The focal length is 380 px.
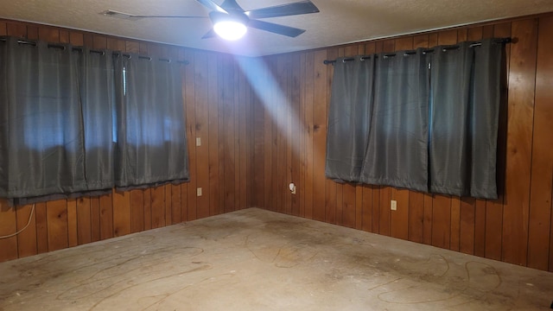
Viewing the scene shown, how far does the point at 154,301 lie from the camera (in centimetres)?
278

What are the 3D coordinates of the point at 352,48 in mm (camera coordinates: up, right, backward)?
(1281, 918, -4590)

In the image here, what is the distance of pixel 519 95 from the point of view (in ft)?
11.3

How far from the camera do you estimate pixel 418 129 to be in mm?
4016

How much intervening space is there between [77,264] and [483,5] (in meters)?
4.14

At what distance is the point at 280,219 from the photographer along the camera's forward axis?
516 centimetres

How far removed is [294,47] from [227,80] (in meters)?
1.15

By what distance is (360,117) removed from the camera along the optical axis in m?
4.51

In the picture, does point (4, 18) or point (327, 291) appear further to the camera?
point (4, 18)

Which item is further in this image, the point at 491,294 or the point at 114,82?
the point at 114,82

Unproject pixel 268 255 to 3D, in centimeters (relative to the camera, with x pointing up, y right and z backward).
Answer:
(-98, -8, -377)

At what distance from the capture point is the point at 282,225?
490 cm

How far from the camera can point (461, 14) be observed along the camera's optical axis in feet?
10.8

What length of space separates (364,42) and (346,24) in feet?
2.86

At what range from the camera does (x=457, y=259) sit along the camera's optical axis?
3.68 metres

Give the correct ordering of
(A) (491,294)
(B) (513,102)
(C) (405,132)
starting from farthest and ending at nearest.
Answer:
(C) (405,132) → (B) (513,102) → (A) (491,294)

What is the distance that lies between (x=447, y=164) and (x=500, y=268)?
1050mm

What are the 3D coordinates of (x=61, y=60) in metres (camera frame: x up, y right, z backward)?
(0.94, -2.14, -3.80)

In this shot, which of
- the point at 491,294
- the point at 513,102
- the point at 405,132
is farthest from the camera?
the point at 405,132

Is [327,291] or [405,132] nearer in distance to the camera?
[327,291]

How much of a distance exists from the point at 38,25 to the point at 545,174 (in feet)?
16.1

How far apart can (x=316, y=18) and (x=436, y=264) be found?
2.52 metres

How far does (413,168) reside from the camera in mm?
4082
